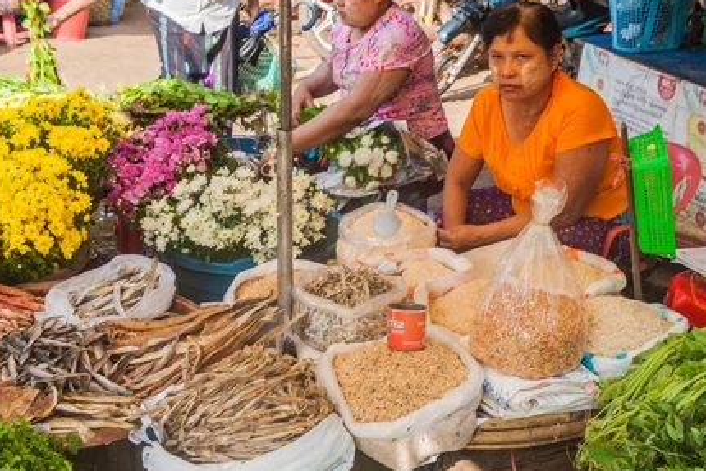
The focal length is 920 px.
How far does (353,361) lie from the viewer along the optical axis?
2670mm

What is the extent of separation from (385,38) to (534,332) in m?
1.79

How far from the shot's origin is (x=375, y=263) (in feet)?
10.6

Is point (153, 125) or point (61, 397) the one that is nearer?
point (61, 397)

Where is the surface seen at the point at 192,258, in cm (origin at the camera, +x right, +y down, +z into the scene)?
(-60, 9, 347)

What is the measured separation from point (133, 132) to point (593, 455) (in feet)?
8.13

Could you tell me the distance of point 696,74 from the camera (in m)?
5.09

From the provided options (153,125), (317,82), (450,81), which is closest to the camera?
(153,125)

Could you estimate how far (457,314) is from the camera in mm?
2946

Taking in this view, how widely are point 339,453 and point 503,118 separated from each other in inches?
68.5

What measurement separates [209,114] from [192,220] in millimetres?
687

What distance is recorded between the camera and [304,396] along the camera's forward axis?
8.25ft

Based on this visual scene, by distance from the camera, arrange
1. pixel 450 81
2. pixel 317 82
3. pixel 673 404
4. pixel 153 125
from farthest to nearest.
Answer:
pixel 450 81, pixel 317 82, pixel 153 125, pixel 673 404

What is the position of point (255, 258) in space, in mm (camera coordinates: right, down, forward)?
(-361, 85, 3388)

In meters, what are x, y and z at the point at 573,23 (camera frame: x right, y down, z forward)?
(1.74, -1.66, 7.19)

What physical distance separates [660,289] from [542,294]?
215cm

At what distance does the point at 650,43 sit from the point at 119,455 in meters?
4.18

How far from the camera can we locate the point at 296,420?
2442 millimetres

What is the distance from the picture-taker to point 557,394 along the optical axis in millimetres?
2630

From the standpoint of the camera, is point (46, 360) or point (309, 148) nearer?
point (46, 360)

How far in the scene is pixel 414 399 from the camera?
2.51 m

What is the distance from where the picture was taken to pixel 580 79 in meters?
6.08

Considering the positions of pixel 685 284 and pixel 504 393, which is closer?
pixel 504 393
